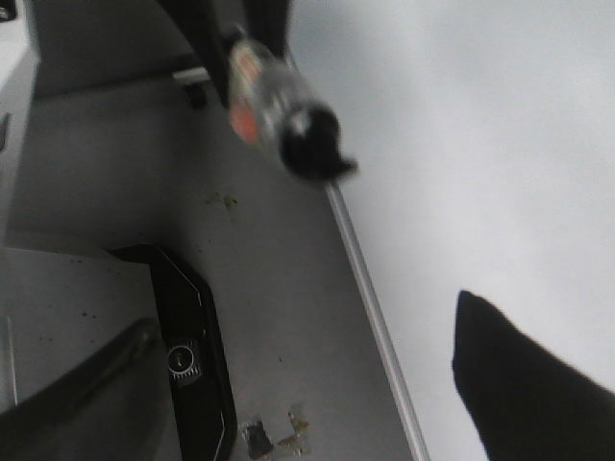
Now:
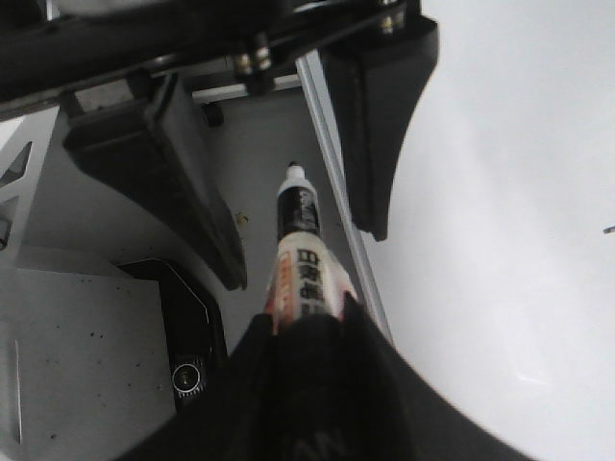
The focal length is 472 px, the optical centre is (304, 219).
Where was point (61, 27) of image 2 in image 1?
moved
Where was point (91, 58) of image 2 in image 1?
moved
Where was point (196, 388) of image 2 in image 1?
[190, 369]
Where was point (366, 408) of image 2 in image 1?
on the gripper
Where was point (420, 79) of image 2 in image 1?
moved
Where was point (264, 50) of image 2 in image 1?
moved
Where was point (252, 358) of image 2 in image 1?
on the gripper
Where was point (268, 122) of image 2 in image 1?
hidden
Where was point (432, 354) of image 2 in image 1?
[419, 309]
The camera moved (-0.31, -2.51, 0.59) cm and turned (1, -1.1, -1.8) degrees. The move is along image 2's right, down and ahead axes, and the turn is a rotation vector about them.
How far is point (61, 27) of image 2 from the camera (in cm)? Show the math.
In image 1: it moved, so can't triangulate
Estimated depth ≈ 10.9 cm
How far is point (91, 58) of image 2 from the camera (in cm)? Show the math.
In image 1: it moved, so can't triangulate
Estimated depth ≈ 10.9 cm
